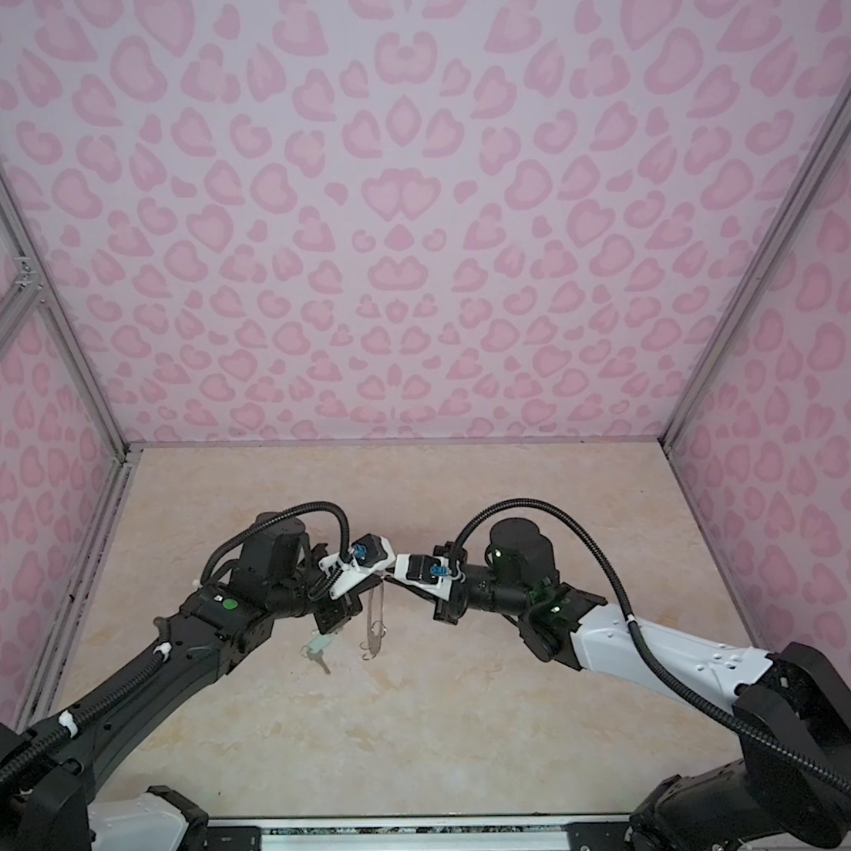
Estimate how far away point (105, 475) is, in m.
1.235
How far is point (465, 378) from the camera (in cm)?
114.8
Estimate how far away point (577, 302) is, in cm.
102.4
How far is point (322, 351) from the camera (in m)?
1.101
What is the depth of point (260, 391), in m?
1.174
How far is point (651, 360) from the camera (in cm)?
112.7
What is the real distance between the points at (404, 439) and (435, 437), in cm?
6.7
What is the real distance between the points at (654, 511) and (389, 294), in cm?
65.5
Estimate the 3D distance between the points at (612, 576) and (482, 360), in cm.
61.0
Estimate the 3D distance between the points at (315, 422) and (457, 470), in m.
0.317
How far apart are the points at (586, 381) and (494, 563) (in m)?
0.640
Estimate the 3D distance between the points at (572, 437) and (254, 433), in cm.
69.6
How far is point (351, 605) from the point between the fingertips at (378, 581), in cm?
10.2
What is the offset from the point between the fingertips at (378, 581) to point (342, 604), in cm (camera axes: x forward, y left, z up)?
-9.8, 4.6, -1.3
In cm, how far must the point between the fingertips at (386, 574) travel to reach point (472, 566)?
12.4
